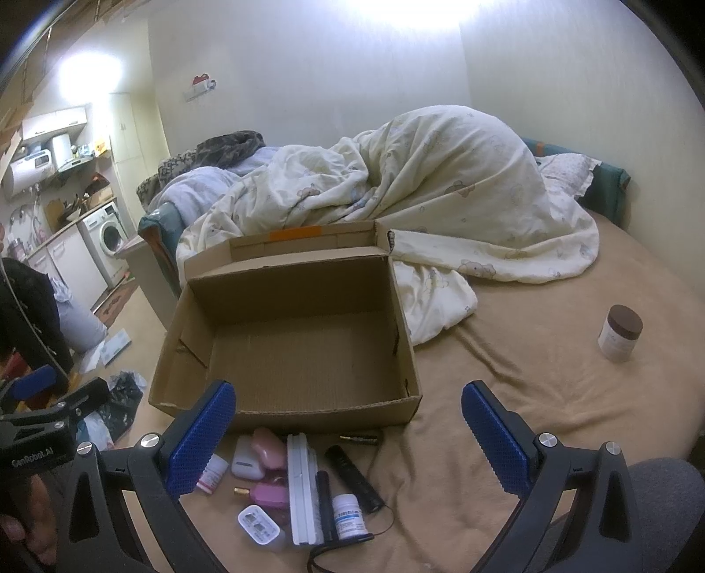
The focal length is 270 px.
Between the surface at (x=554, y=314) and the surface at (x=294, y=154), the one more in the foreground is the surface at (x=554, y=314).
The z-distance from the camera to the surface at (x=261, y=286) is three hundred fifty-six millimetres.
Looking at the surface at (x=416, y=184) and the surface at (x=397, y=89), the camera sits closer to the surface at (x=416, y=184).
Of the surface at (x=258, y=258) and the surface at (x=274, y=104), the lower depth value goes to the surface at (x=258, y=258).
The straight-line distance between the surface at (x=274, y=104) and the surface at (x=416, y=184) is one thousand four hundred thirty millimetres.
